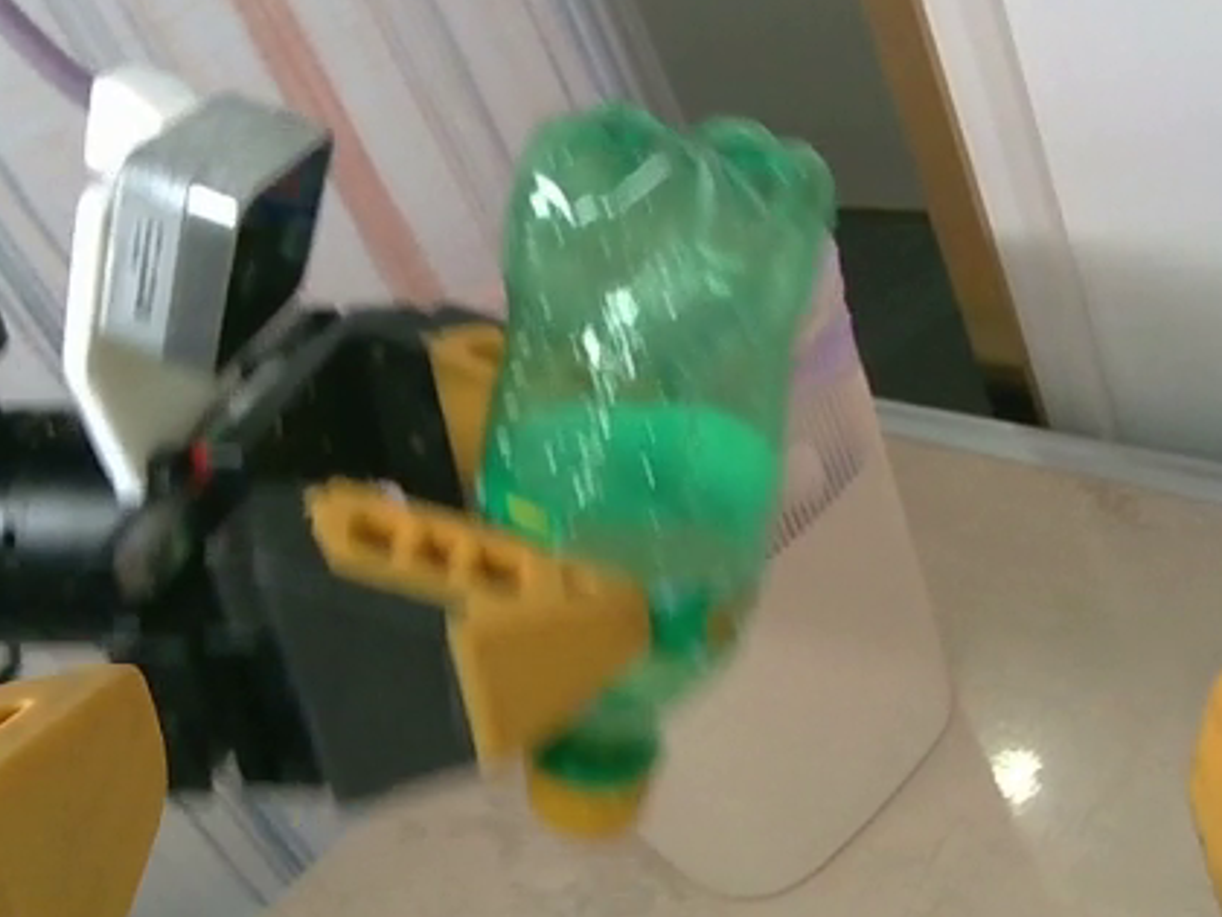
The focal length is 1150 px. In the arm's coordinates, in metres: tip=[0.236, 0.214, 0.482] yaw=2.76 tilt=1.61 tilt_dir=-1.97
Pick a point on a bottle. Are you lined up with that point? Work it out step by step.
Bottle: pixel (661, 248)
Spot straight below the gripper: below the picture
Gap right in the picture ≈ -0.005 m
Gap up in the picture ≈ 0.117 m
Picture right, in the arm's axes = (cos(yaw), sin(yaw)) = (cos(2.76), sin(2.76)) = (-0.928, 0.372)
Picture up, in the arm's axes = (-sin(yaw), cos(yaw)) = (-0.372, -0.928)
Move = gap right · picture right + gap up · picture up = -0.005 · (-0.928, 0.372) + 0.117 · (-0.372, -0.928) = (-0.039, -0.110) m
Target = tip + move = (0.236, 0.214) + (-0.039, -0.110) = (0.197, 0.104) m
Length of the move = √((-0.039)² + (-0.110)²) = 0.117 m
Lined up (within 0.02 m)? 0.117 ≥ 0.02, so no
